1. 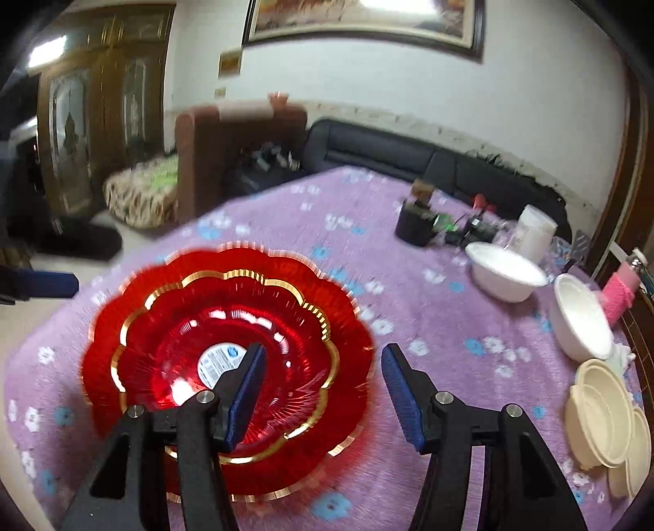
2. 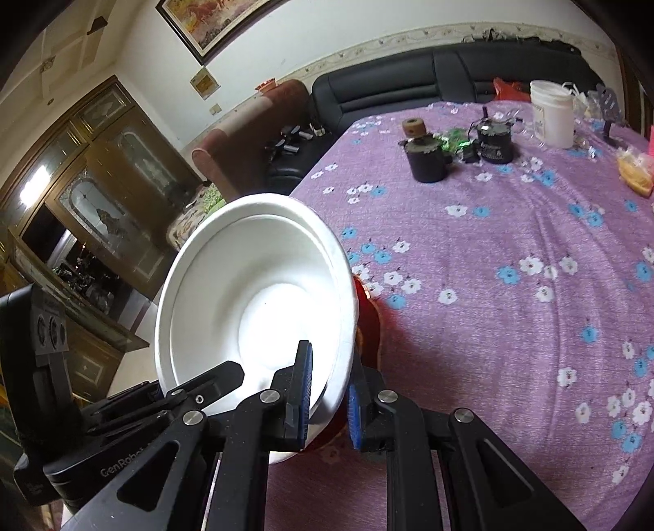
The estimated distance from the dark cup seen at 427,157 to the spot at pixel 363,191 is 11.9 centimeters.
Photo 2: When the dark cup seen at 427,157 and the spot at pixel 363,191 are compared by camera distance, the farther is the spot at pixel 363,191.
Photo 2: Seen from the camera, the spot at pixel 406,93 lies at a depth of 101.2 centimeters.
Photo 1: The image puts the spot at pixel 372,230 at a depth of 37.6 centimeters.
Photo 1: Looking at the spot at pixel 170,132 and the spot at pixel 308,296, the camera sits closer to the spot at pixel 308,296.
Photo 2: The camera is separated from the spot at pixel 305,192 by 44.8 centimeters.
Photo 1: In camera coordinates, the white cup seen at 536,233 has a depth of 33.4 centimeters.
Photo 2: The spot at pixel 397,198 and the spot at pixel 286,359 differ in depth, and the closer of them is the spot at pixel 286,359.
